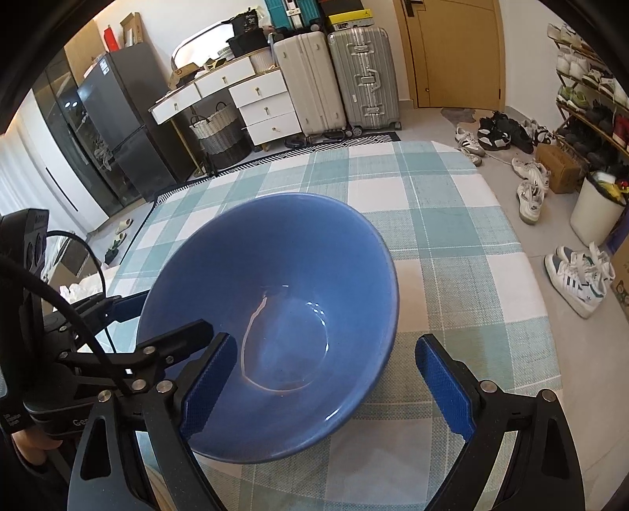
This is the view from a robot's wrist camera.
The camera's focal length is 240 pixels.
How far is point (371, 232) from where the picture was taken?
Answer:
5.7 inches.
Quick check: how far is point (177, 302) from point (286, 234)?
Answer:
4.6 inches.
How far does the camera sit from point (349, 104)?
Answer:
56.8 inches.
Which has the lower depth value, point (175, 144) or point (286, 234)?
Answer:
Point (286, 234).
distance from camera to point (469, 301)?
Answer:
8.6 inches.
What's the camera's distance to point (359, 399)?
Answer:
3.6 inches.
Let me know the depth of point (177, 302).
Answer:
7.2 inches.
